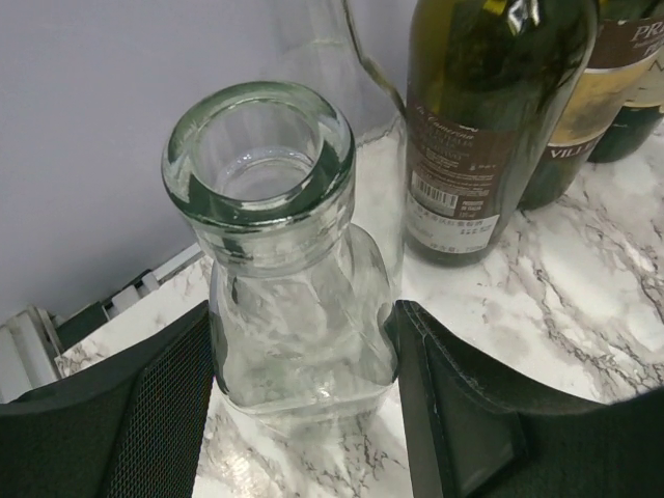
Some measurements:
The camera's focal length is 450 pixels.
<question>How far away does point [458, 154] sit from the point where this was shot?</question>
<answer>21.0 cm</answer>
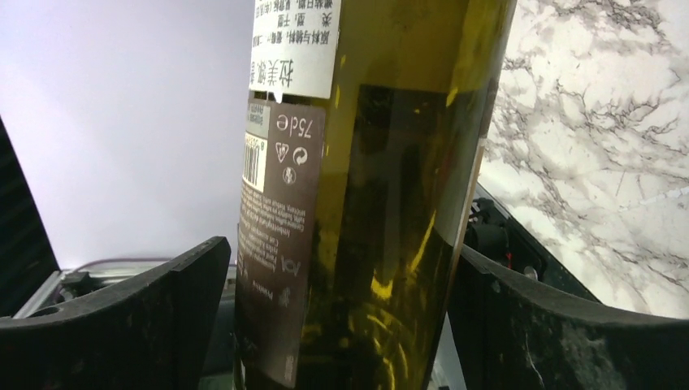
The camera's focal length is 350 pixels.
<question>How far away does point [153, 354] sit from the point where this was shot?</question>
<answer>9.0 cm</answer>
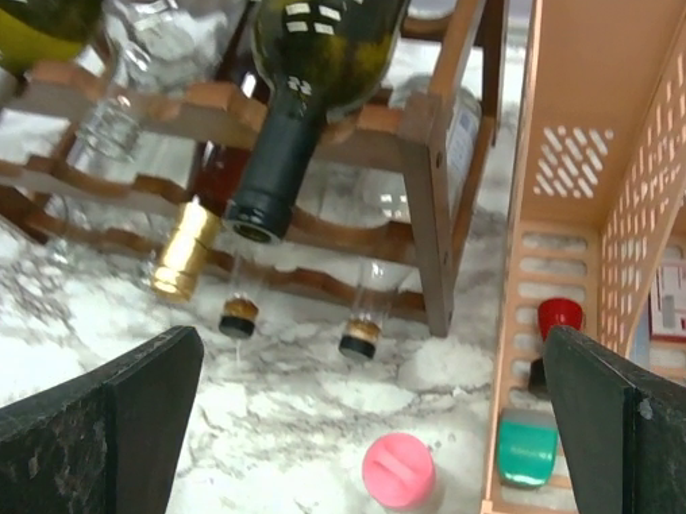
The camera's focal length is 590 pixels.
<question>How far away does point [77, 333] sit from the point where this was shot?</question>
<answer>56.4 cm</answer>
